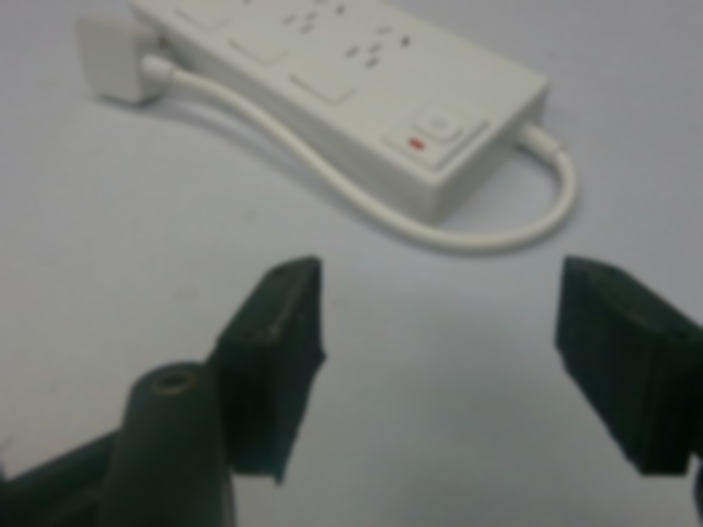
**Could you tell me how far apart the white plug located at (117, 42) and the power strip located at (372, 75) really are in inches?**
4.8 inches.

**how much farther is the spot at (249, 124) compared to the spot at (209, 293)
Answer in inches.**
2.1 inches.

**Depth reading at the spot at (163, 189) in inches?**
8.6 inches.

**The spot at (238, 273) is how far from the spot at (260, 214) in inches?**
1.2 inches.

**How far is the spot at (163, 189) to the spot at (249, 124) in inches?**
2.1 inches.

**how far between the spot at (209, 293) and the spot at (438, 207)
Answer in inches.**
3.7 inches.

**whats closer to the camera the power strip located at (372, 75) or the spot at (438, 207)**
The spot at (438, 207).

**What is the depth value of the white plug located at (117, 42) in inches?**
9.1 inches.

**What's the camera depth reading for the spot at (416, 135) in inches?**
7.4 inches.

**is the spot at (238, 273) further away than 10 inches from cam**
No.

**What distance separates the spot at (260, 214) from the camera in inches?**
8.1 inches.

